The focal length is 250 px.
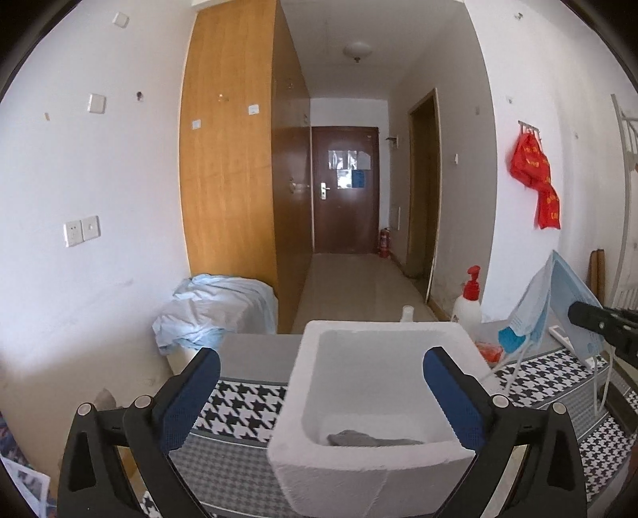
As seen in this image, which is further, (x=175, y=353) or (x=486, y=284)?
(x=486, y=284)

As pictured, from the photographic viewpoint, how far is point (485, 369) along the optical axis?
0.569 feet

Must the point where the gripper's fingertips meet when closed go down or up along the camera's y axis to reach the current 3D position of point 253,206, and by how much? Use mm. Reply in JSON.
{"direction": "up", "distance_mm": 424}

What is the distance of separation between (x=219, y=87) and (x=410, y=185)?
88.37 inches

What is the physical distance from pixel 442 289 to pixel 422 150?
1560 millimetres

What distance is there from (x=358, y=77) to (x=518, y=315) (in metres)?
3.359

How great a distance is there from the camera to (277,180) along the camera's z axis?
1.357 meters

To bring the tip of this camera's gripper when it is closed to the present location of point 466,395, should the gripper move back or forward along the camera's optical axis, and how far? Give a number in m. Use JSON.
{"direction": "back", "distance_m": 0.063}

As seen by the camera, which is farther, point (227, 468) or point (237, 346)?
point (237, 346)

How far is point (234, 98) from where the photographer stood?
3.434ft

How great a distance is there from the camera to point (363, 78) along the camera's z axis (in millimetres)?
2338

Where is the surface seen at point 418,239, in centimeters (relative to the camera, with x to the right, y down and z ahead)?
(113.9, -43.9, 269.1)

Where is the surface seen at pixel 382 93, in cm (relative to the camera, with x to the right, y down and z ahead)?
(90.0, -269.3, 276.2)

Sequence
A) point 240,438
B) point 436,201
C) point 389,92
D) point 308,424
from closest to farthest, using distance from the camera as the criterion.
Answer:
point 308,424 → point 240,438 → point 436,201 → point 389,92

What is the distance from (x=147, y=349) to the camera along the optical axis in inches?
37.99

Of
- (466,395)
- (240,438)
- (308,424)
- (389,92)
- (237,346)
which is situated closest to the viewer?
(466,395)

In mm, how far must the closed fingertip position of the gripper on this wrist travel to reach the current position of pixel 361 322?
145

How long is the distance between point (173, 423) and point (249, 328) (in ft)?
3.710

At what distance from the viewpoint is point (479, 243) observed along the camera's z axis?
4.328 feet

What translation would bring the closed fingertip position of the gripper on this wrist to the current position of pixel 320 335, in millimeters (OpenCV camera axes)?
(0, 24, 115)

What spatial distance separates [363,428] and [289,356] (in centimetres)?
22.3

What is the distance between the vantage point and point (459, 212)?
1.553 metres

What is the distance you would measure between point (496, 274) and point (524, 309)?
1.460m

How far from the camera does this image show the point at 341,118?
319.6 centimetres

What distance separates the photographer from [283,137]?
1432 mm

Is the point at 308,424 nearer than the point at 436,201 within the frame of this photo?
Yes

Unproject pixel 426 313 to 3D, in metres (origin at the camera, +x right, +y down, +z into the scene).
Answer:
(0.947, 0.325, 2.049)
